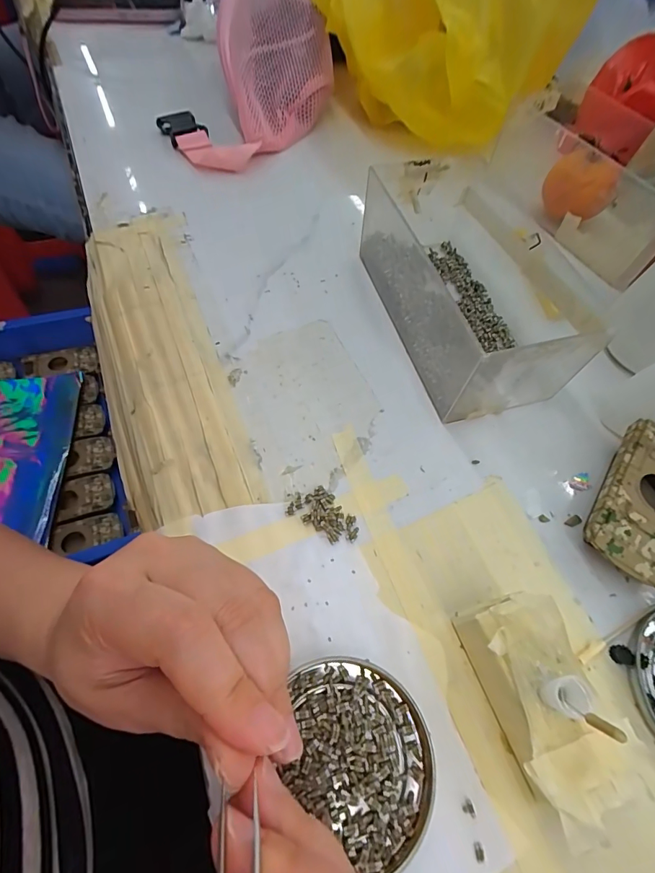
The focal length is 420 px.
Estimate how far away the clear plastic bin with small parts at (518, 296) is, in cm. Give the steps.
Edge pixels: (418, 161), (540, 402)
Physical size ≈ 18.8 cm
Size in pixels = sqrt((540 - 418)^2 + (402 - 161)^2) = 270 px
Depth = focal length * physical size / size in pixels = 420 * 18.8 / 270 = 29.2 cm
